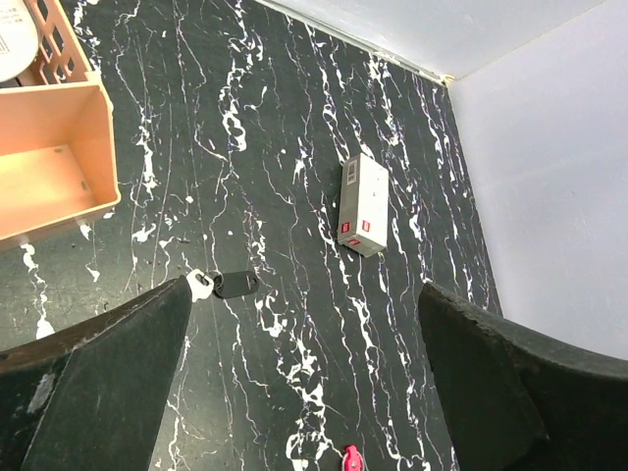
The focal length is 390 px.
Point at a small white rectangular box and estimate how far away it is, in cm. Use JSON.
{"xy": [363, 221], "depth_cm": 44.7}
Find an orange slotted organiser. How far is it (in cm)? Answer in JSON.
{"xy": [57, 152], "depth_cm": 27.9}
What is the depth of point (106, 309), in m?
0.281
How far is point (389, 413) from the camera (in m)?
0.455
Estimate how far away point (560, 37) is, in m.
0.685
